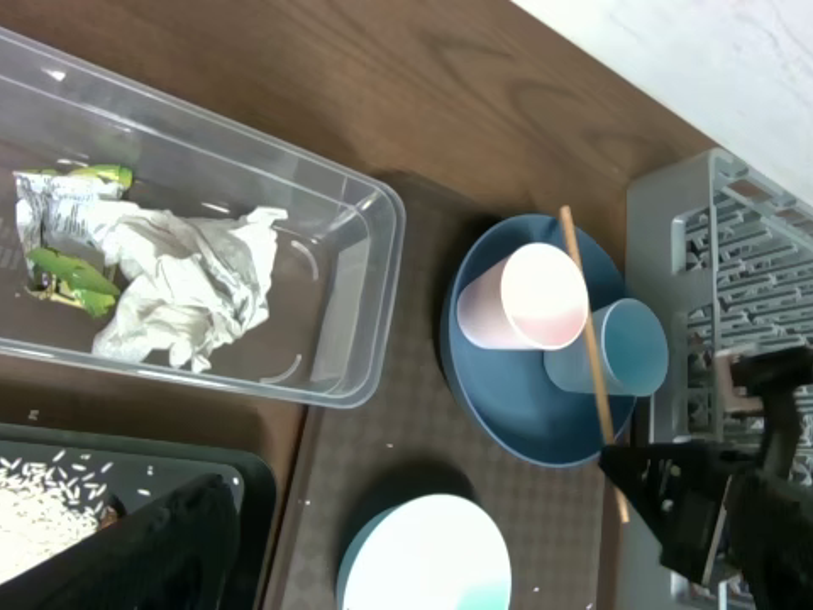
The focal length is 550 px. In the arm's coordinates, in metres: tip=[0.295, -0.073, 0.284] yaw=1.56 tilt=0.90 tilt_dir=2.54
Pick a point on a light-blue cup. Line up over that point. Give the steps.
Light-blue cup: pixel (634, 353)
Going straight down, the gripper lands at: (194, 458)
Offset right in the picture ≈ 0.304 m
Offset up in the picture ≈ 0.085 m
Picture right, in the arm's axes = (cos(yaw), sin(yaw)) = (cos(1.56), sin(1.56)) = (0.011, 1.000)
Picture up, in the arm's axes = (-sin(yaw), cos(yaw)) = (-1.000, 0.011)
Move = offset right × picture right + offset up × picture up = 0.304 × (0.011, 1.000) + 0.085 × (-1.000, 0.011) = (-0.082, 0.305) m
Target = tip + move = (0.295, -0.073) + (-0.082, 0.305) = (0.213, 0.232) m
Distance to move = √((-0.082)² + 0.305²) = 0.316 m
Lined up to begin with (within 0.02 m)? 0.316 ≥ 0.02, so no
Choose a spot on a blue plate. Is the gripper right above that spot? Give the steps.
Blue plate: pixel (539, 417)
Going straight down, the gripper lands at: (194, 458)
Offset right in the picture ≈ 0.261 m
Offset up in the picture ≈ 0.035 m
Picture right, in the arm's axes = (cos(yaw), sin(yaw)) = (cos(1.56), sin(1.56)) = (0.011, 1.000)
Picture up, in the arm's axes = (-sin(yaw), cos(yaw)) = (-1.000, 0.011)
Move = offset right × picture right + offset up × picture up = 0.261 × (0.011, 1.000) + 0.035 × (-1.000, 0.011) = (-0.032, 0.261) m
Target = tip + move = (0.295, -0.073) + (-0.032, 0.261) = (0.263, 0.188) m
Distance to move = √((-0.032)² + 0.261²) = 0.263 m
Lined up (within 0.02 m)? 0.263 ≥ 0.02, so no
